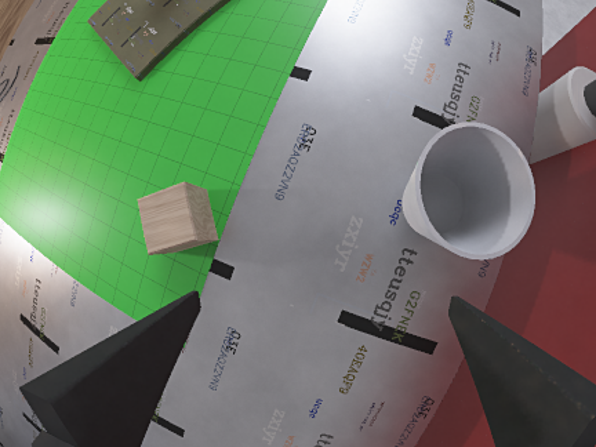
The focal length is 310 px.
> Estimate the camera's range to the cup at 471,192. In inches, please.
approximately 9.1 inches
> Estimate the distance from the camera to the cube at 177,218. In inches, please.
approximately 9.0 inches
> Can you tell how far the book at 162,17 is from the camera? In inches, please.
approximately 11.1 inches
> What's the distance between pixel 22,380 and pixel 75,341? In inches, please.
approximately 7.3 inches
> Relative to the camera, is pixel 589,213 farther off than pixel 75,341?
no
